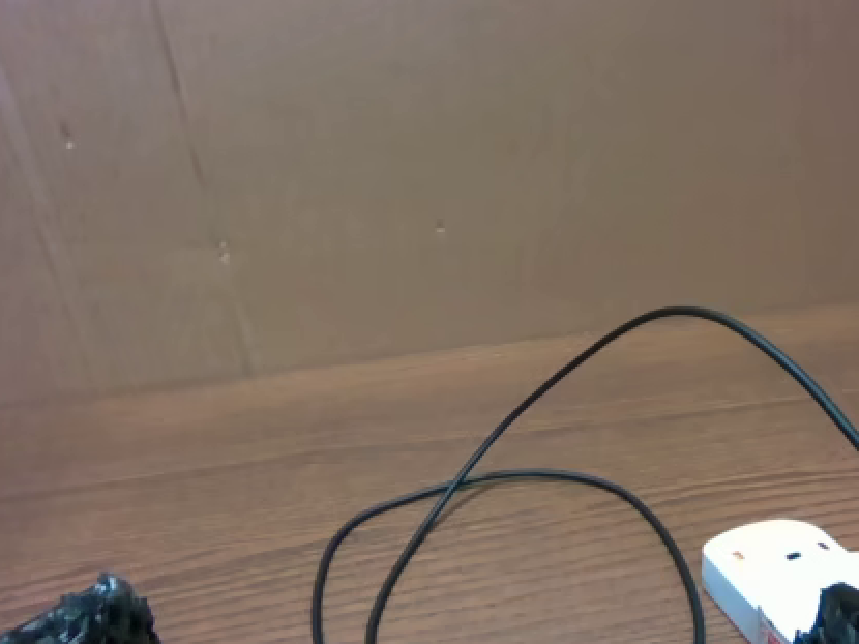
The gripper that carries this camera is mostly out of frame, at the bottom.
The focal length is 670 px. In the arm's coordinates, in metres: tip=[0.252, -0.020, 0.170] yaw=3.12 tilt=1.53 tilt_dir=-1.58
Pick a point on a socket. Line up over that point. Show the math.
Socket: at (806, 580)
Going straight down, the gripper lands: below the image
Offset right in the image: about 0.120 m
Offset up in the image: about 0.148 m
Image right, in the arm's axes = (cos(yaw), sin(yaw)) = (cos(3.12), sin(3.12)) = (-1.000, 0.022)
Image up, in the arm's axes = (-sin(yaw), cos(yaw)) = (-0.022, -1.000)
Move = offset right * image right + offset up * image up = 0.120 * (-1.000, 0.022) + 0.148 * (-0.022, -1.000) = (-0.123, -0.145) m
New position = tip + move = (0.252, -0.020) + (-0.123, -0.145) = (0.129, -0.165) m
Distance to move = sqrt((-0.123)^2 + (-0.145)^2) = 0.190 m
Lined up already (within 0.02 m)? 0.190 >= 0.02, so no
